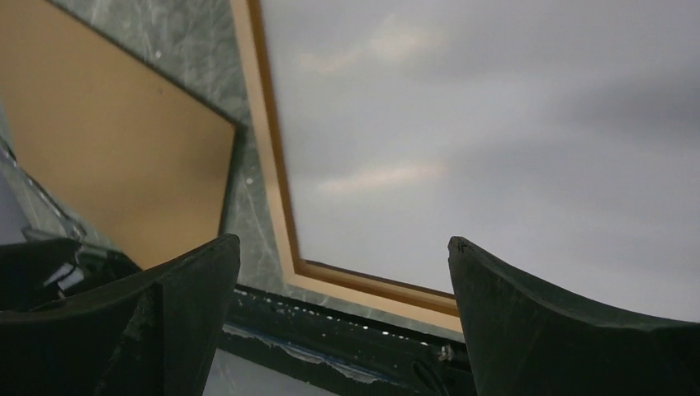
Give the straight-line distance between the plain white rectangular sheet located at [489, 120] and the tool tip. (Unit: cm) 13.0 cm.
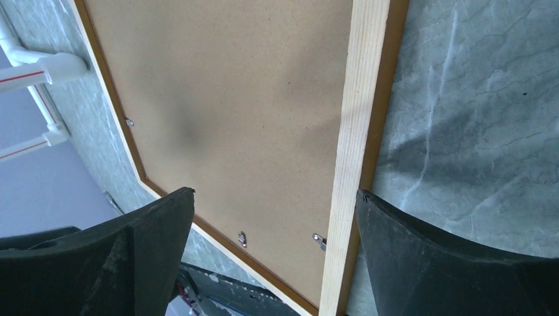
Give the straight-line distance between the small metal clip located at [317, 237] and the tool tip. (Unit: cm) 8.1 cm.
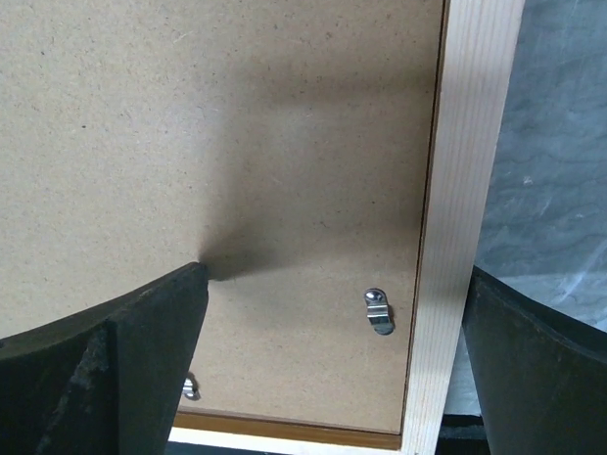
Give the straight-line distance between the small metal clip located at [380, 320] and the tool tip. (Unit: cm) 2.6 cm.
